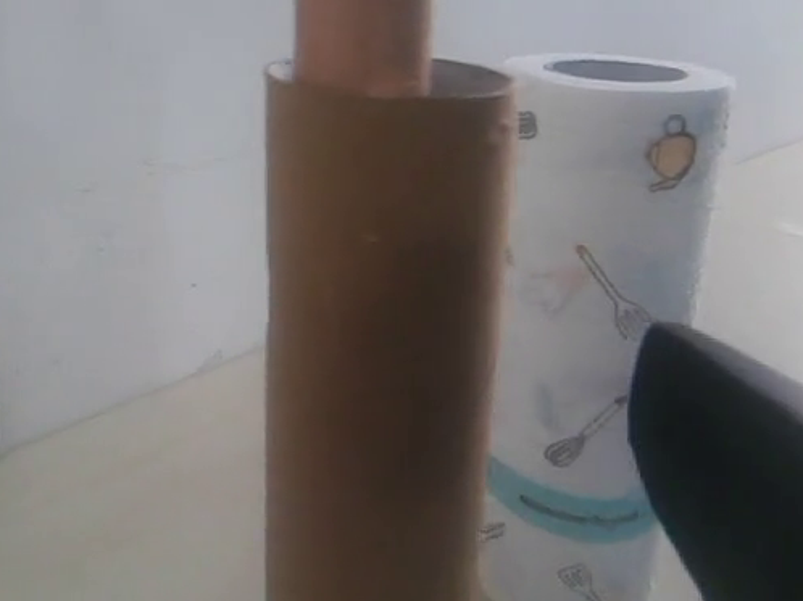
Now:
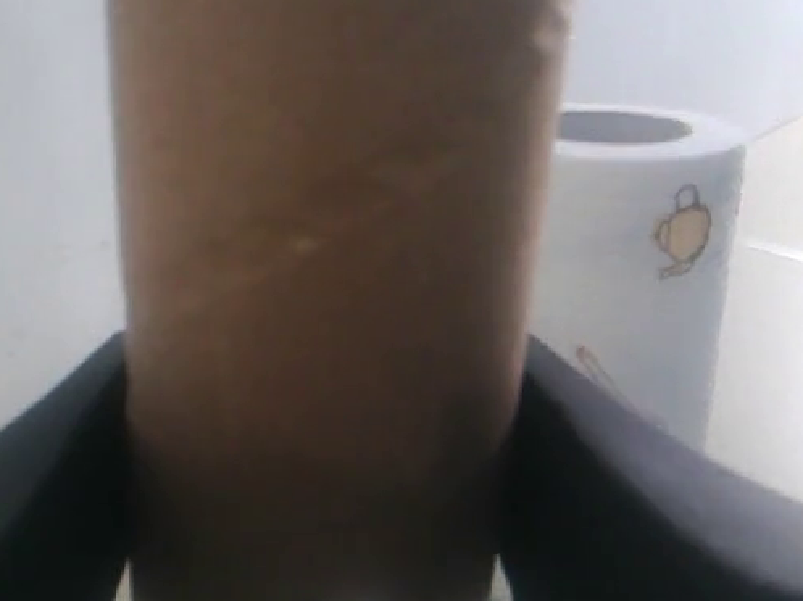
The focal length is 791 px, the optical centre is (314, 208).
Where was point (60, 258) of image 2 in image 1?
[149, 176]
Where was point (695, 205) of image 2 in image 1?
[682, 132]
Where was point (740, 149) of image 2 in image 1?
[724, 92]
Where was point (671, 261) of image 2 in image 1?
[660, 178]
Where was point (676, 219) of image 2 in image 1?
[665, 143]
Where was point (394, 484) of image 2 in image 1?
[412, 215]
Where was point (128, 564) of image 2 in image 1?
on the gripper
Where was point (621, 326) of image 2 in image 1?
[615, 230]
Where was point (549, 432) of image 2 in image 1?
on the gripper
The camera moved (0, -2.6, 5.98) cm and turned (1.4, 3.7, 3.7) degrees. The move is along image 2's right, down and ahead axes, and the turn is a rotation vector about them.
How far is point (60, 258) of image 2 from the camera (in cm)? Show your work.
In image 1: (149, 176)
Lens distortion: small
Without the rotation = (149, 176) rotated by (-1.4, -3.7, -3.7) degrees = (94, 208)
Parallax in y = 208 - 258 = -50 px
Pixels from centre = 208 - 208 = 0 px
Depth = (focal length * move down - pixels from centre * move ahead) / parallax = (791 * (-2.6) - 0 * 5.98) / (-50) = (-2056.6 - 0) / (-50) = -2056.6 / (-50) = 41.1 cm
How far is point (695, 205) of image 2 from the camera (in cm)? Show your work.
In image 1: (682, 132)
Lens distortion: small
Without the rotation = (682, 132) rotated by (-1.4, -3.7, -3.7) degrees = (616, 132)
Parallax in x = 616 - 695 = -79 px
Pixels from centre = 616 - 314 = 302 px
Depth = (focal length * move right - pixels from centre * move ahead) / parallax = (791 * 0 - 302 * 5.98) / (-79) = (0 - 1805.96) / (-79) = -1805.96 / (-79) = 22.9 cm
